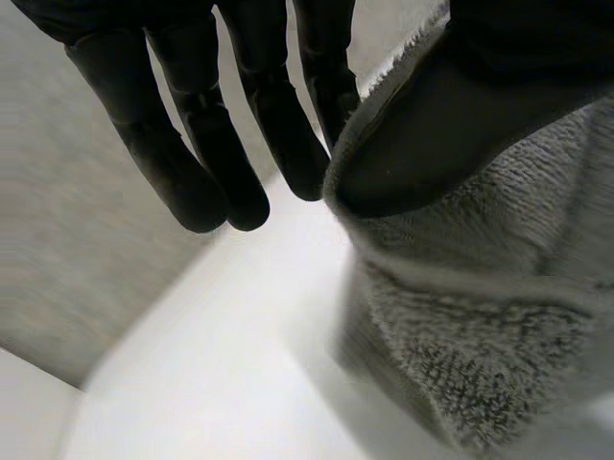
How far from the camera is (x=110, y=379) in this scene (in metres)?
0.542

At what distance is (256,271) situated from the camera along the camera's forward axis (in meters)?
0.438

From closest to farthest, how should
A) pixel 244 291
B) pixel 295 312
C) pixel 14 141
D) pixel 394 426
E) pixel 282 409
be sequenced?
pixel 394 426
pixel 282 409
pixel 295 312
pixel 244 291
pixel 14 141

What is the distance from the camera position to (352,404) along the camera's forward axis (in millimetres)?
212

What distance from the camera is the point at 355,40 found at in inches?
27.85

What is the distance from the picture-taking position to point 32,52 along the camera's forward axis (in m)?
0.527

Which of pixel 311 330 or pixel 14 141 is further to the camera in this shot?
pixel 14 141

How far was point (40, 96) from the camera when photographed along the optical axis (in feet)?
1.774

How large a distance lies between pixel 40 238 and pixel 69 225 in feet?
0.144

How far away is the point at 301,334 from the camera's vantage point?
0.289 metres

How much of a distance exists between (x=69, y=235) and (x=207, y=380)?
1.321 ft

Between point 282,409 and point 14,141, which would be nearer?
point 282,409

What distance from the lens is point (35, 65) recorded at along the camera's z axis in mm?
531

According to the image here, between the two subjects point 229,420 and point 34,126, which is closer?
point 229,420

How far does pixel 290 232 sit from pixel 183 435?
0.233 metres

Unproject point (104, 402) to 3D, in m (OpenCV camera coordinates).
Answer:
(-0.271, 0.226, 0.496)

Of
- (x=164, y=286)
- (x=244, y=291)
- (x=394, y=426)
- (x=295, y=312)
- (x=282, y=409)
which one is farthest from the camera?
(x=164, y=286)

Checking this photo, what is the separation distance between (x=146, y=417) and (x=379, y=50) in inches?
28.09

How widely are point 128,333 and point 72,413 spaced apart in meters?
0.137

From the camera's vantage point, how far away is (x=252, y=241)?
0.522 m

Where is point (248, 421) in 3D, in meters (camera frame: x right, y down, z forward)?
(-0.041, 0.132, 0.263)

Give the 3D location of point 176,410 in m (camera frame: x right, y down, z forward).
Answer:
(-0.121, 0.164, 0.344)

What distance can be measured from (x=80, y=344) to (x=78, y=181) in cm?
27.3
